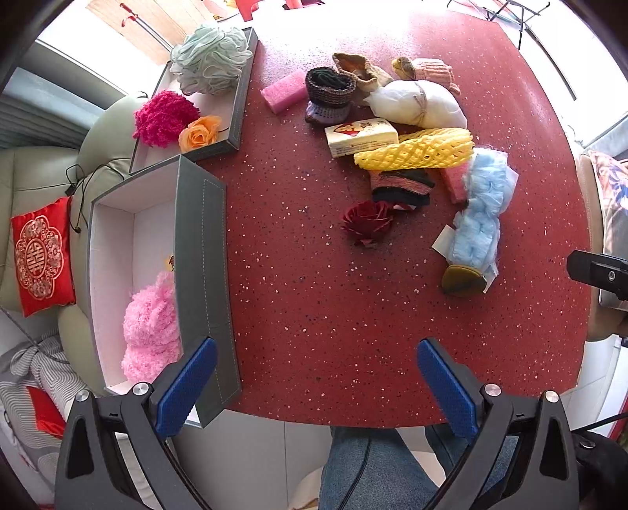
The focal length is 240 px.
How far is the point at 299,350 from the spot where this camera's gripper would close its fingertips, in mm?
151

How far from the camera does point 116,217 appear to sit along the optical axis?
28.2 centimetres

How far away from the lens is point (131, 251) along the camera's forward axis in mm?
318

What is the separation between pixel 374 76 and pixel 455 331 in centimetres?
29.4

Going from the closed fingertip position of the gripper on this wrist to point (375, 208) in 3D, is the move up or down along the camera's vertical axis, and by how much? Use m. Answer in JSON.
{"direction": "up", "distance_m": 0.092}

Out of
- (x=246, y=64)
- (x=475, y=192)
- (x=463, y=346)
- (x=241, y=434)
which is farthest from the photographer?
(x=241, y=434)

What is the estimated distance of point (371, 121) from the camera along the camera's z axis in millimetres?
230

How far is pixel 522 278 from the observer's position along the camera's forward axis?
218 mm

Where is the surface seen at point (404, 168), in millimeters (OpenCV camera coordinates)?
(83, -93, 203)

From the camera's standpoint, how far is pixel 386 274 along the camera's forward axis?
0.252m

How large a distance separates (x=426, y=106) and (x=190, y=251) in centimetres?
28.9

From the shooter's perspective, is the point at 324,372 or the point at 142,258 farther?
the point at 142,258

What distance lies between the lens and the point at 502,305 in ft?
0.731

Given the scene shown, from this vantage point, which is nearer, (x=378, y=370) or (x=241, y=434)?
(x=378, y=370)

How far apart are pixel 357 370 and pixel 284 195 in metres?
0.220

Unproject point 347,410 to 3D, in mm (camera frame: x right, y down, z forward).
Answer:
(38, 171, 255)

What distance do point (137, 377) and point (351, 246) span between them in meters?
0.319

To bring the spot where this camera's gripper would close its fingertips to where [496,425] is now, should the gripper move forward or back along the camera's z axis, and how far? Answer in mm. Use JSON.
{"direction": "back", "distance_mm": 84}

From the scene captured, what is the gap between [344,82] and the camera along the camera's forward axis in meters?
0.204

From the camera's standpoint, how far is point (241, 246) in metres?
0.285

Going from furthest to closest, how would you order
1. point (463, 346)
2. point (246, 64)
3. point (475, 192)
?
1. point (246, 64)
2. point (463, 346)
3. point (475, 192)

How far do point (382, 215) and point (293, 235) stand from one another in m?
0.105

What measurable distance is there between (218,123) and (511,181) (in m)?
0.361

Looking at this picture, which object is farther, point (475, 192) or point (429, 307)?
point (429, 307)

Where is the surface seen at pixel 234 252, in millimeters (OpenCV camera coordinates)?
(-101, -20, 287)

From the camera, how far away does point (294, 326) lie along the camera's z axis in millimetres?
269

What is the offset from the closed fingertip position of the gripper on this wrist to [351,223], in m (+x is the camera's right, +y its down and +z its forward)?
(0.034, -0.077, 0.094)
